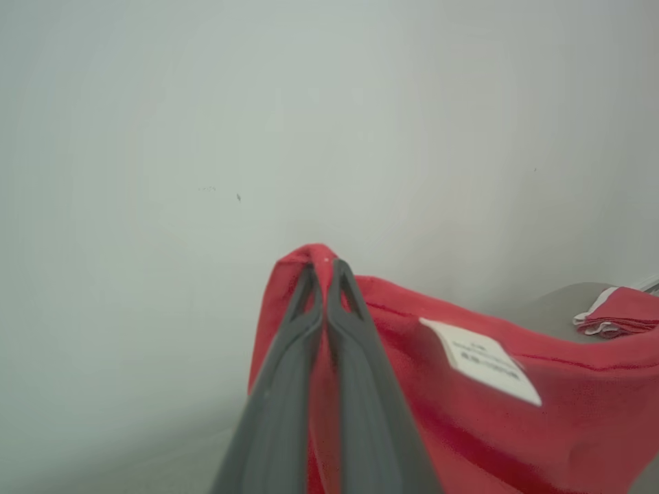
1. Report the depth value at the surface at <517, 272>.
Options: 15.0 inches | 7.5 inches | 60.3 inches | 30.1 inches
30.1 inches
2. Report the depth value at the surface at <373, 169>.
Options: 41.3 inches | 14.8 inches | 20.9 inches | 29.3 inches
20.9 inches
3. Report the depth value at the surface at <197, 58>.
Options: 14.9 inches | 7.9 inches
14.9 inches
